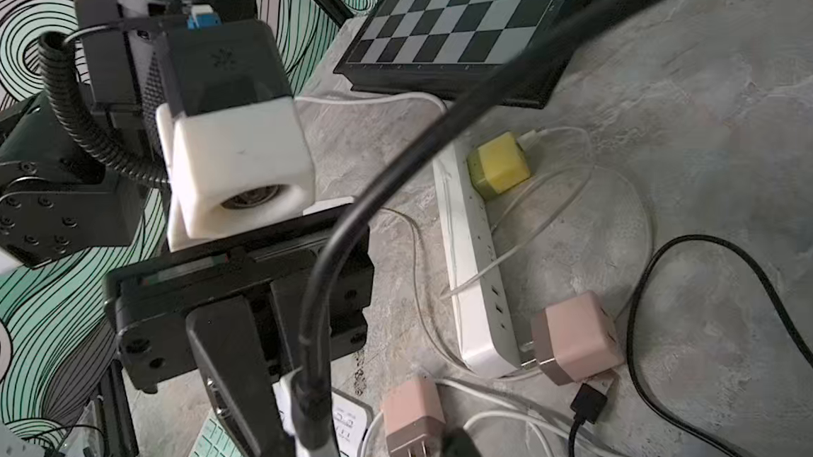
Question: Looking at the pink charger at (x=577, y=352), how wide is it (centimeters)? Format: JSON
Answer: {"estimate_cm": 4.8}

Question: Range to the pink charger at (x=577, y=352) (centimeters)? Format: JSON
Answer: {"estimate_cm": 28.6}

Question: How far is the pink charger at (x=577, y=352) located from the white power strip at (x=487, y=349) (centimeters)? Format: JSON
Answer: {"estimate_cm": 5.3}

